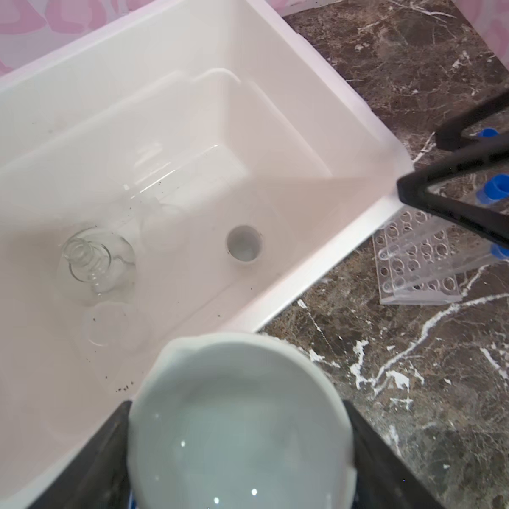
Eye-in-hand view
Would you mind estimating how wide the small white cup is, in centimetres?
Roughly 4.6 cm.
